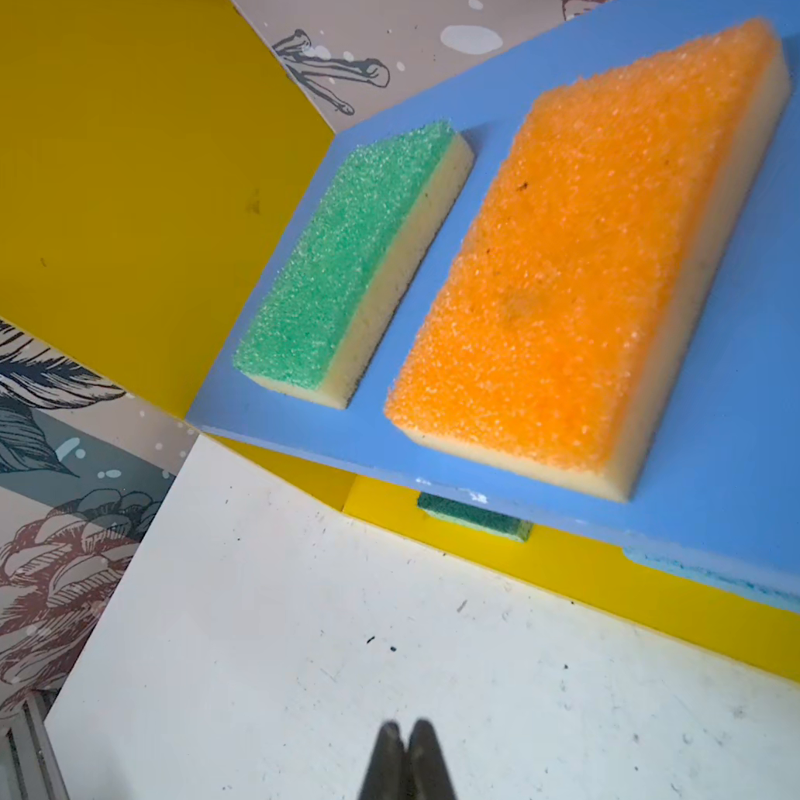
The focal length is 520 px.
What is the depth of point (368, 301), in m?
0.199
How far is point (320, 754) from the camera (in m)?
0.318
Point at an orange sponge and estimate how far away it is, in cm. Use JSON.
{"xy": [546, 356], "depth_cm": 12.4}
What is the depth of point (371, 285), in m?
0.199
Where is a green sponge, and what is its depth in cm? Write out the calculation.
Location: (303, 353)
Opposite edges: (283, 392), (423, 127)
Size in the image = √((423 − 283)² + (392 − 127)²) = 300 px
True size ≈ 11.8 cm
Depth = focal length × true size / size in the image = 520 × 11.8 / 300 = 20.5 cm
